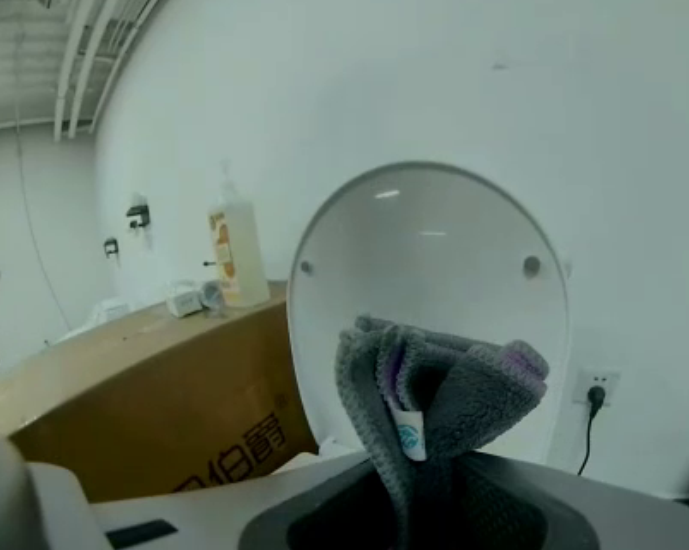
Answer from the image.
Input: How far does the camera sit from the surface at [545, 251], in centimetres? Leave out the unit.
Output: 18.2
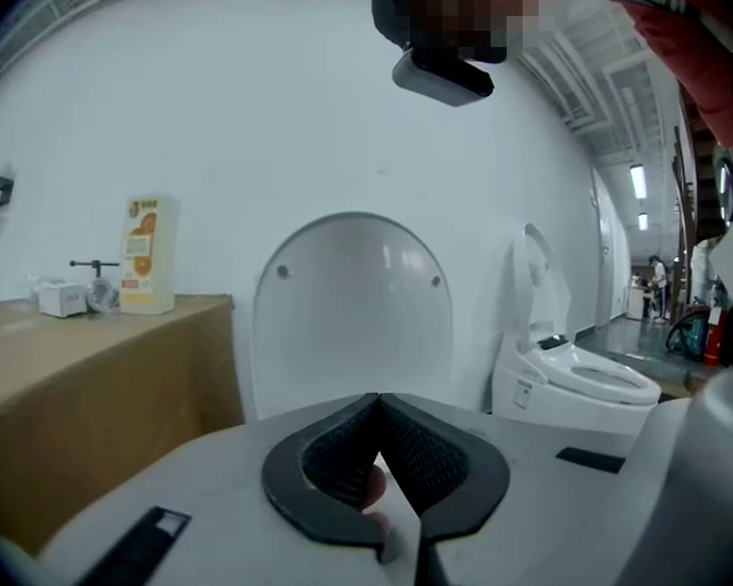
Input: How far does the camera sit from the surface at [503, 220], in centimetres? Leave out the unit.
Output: 77.3
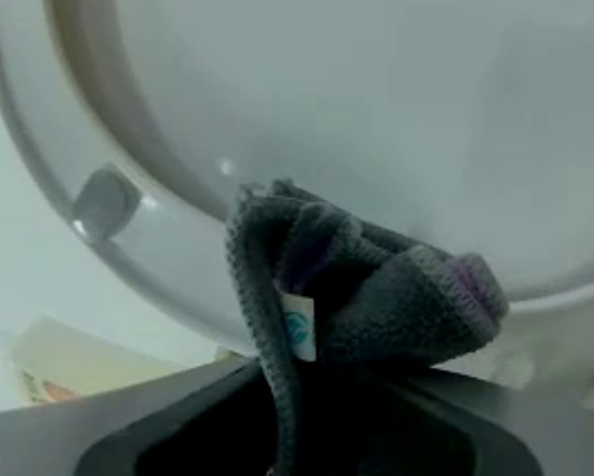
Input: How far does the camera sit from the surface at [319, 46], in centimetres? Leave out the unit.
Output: 10.7
